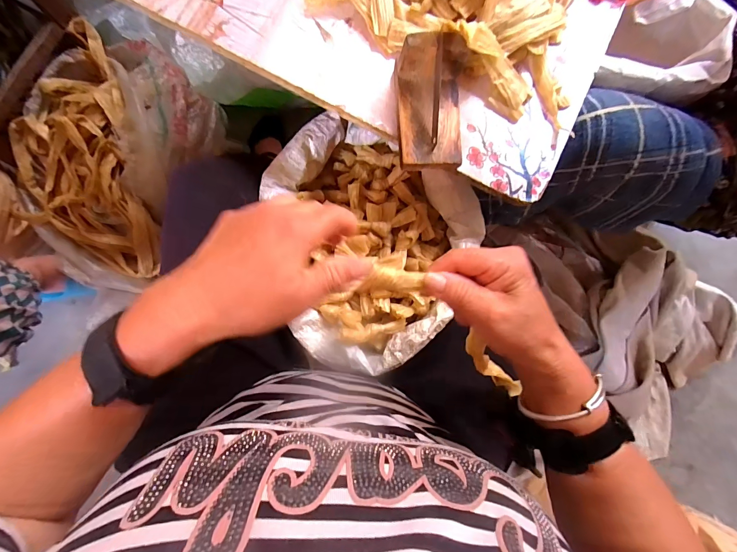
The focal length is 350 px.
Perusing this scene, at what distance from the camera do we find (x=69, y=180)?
636mm

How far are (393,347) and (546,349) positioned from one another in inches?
6.89

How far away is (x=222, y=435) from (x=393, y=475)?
3.95 inches

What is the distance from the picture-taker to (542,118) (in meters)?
0.376

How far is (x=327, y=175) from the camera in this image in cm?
48.6

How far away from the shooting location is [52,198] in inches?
25.81

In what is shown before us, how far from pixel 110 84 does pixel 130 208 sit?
0.735ft

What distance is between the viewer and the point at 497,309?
9.20 inches

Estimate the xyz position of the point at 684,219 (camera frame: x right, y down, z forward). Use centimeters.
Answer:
(49.8, -8.9, 54.8)

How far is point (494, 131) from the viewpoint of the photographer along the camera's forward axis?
370mm

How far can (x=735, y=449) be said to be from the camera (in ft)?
2.760

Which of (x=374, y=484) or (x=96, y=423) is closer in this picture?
(x=374, y=484)

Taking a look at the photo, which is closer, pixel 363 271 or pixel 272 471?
pixel 272 471

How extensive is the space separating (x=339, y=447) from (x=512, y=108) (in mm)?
362

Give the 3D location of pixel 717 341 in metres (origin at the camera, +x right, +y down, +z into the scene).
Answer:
(0.785, 0.146, 0.783)

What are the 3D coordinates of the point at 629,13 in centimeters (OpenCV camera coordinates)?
(45.0, -45.2, 60.0)

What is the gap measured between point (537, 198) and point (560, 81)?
13.7 centimetres

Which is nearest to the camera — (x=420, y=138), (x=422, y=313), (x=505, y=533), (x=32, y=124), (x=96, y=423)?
(x=505, y=533)

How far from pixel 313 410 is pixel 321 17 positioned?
38.1 cm

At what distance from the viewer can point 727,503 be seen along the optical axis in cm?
80.5

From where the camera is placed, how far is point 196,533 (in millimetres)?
152

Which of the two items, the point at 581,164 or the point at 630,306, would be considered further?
the point at 630,306

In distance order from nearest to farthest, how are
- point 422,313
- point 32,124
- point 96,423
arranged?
point 96,423
point 422,313
point 32,124
